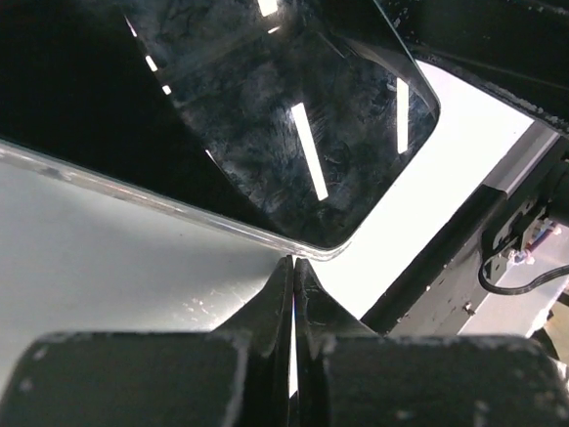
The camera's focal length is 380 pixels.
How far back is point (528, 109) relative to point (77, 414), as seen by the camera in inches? 2.7 inches
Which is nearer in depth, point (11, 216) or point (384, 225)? Point (11, 216)
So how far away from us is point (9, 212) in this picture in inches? 3.3 inches
